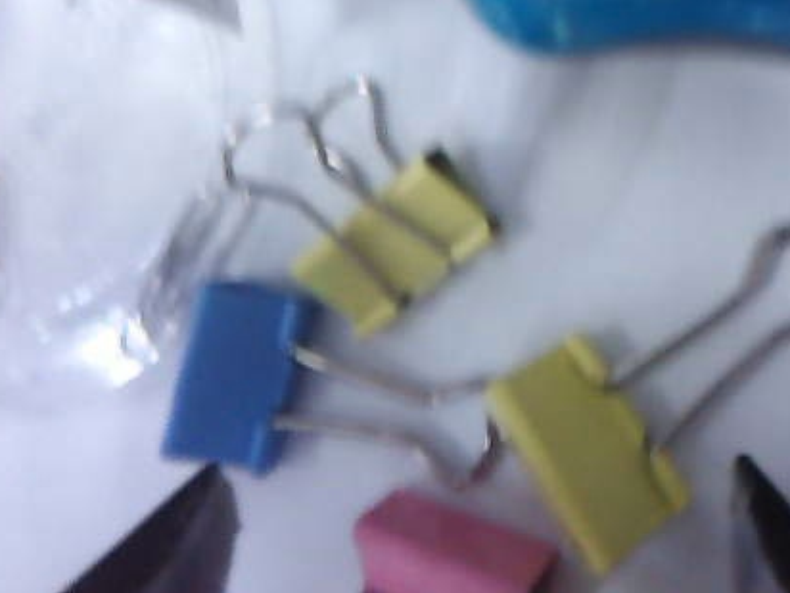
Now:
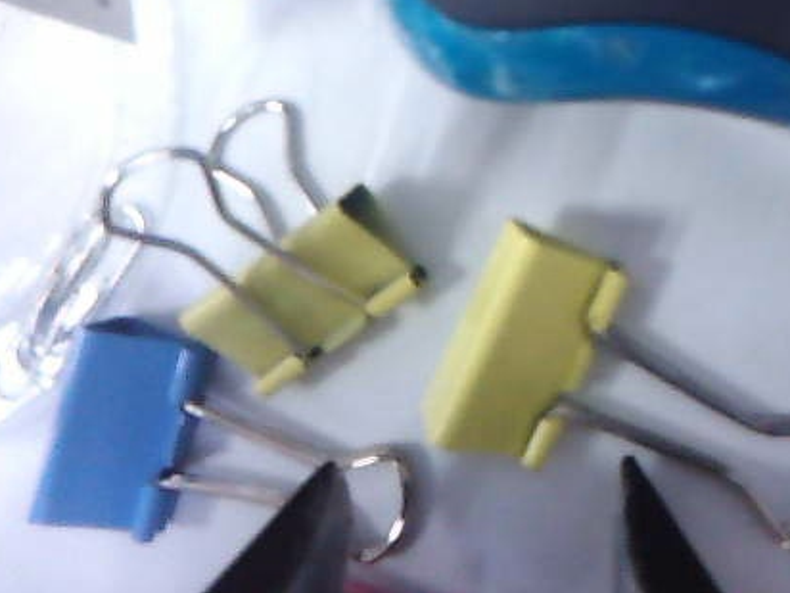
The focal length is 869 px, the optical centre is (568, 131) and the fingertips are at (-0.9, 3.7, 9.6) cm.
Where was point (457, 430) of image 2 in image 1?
[530, 369]
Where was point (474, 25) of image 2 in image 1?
out of view
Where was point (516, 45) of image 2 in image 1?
out of view
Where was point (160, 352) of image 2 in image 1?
[270, 301]
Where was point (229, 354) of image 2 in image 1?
[331, 301]
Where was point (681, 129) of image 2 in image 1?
[724, 75]
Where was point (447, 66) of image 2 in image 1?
[513, 27]
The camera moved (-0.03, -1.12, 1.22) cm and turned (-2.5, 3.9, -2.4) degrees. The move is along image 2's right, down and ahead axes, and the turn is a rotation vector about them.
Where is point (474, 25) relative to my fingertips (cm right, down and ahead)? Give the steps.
Same point in image 1: out of view, so can't triangulate
Estimated depth ~ 8.8 cm
Right of the camera = (x - centre x) * depth / focal length = (474 - 568) * 8.8 / 869 = -1.0 cm
Down from the camera = (y - centre y) * depth / focal length = (25 - 131) * 8.8 / 869 = -1.1 cm
From the fingertips = (right, down, depth) - fingertips = (-1.0, -1.1, 8.8) - (-0.9, 3.7, 9.6) = (-0.1, -4.8, -0.8) cm
Is that point where the fingertips would close? no
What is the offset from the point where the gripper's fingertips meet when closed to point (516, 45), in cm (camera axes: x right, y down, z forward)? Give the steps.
Same point in image 1: out of view, so can't triangulate
Estimated depth ~ 8.6 cm
Right of the camera = (x - centre x) * depth / focal length = (516 - 568) * 8.6 / 869 = -0.5 cm
Down from the camera = (y - centre y) * depth / focal length = (45 - 131) * 8.6 / 869 = -0.9 cm
From the fingertips = (right, down, depth) - fingertips = (-0.5, -0.9, 8.6) - (-0.9, 3.7, 9.6) = (0.4, -4.6, -1.0) cm
Is that point where the fingertips would close? no
